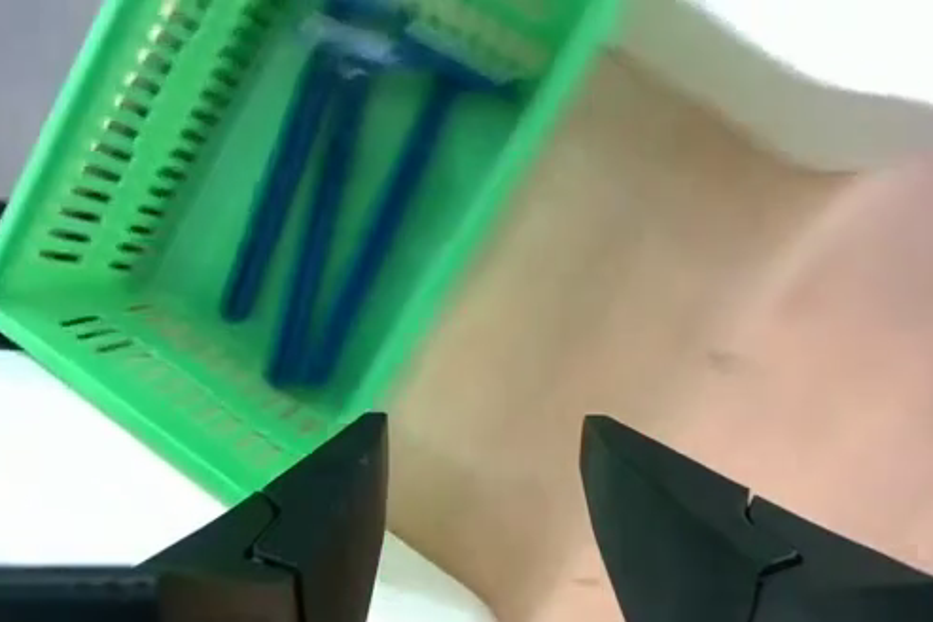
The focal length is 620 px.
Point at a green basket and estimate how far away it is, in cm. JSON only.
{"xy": [114, 248], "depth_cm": 19.5}
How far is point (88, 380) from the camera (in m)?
0.161
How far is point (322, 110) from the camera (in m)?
0.196
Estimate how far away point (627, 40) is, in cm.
17.3
